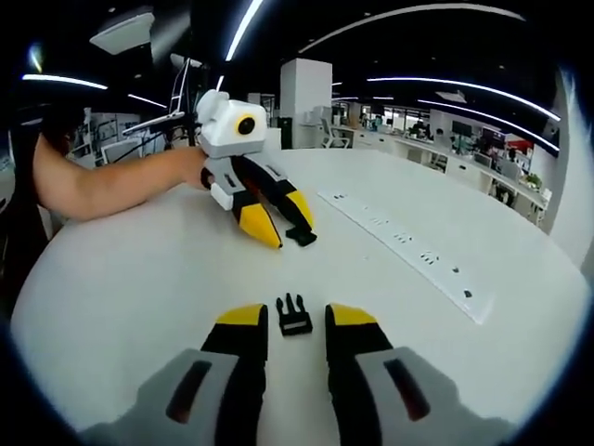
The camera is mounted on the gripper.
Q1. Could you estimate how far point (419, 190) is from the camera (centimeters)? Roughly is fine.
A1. Roughly 37 cm

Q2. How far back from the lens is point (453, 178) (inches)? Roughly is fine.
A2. Roughly 21 in

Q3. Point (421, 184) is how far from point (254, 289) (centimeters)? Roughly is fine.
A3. Roughly 46 cm

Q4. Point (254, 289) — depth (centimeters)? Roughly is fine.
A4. Roughly 15 cm

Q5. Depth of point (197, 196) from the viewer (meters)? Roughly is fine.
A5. Roughly 0.31 m

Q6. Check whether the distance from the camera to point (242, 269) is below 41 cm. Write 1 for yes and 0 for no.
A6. 1

